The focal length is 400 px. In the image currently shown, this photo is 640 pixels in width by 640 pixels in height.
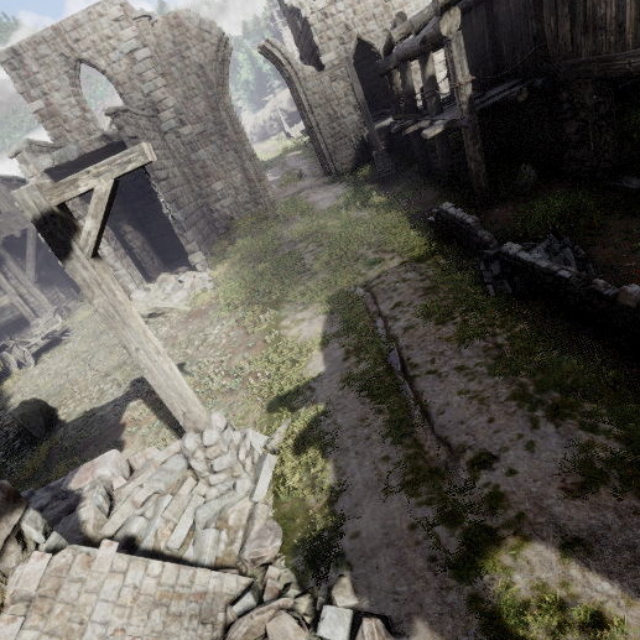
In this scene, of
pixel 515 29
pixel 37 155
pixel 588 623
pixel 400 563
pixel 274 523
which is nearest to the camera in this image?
pixel 588 623

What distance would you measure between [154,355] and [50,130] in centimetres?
1926

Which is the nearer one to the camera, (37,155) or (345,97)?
(37,155)

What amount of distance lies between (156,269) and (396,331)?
1551 centimetres

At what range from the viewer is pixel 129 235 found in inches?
737

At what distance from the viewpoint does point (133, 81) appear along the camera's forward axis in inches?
710

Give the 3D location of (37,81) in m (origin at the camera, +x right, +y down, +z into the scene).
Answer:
(-12.44, -10.59, 17.76)

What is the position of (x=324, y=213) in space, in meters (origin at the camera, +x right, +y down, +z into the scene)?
(0.23, -4.34, 15.98)

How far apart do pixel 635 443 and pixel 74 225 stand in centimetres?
658

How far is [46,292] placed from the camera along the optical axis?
24326 mm

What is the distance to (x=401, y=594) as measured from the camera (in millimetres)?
3923

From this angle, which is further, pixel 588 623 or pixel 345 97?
pixel 345 97

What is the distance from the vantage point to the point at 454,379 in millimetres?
5951

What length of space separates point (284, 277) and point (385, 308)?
15.0 ft

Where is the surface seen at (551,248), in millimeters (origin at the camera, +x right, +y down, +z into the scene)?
(4497, -1396, 7461)

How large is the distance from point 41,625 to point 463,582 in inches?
150

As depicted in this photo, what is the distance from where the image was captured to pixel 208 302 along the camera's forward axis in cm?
1343

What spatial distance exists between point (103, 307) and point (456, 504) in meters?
4.70

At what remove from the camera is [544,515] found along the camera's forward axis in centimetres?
395

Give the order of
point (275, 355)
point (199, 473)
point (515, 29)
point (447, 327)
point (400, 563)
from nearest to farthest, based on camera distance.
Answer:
point (400, 563), point (199, 473), point (447, 327), point (275, 355), point (515, 29)

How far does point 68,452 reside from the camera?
367 inches

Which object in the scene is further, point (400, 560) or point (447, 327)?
point (447, 327)

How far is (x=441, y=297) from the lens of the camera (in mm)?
7834
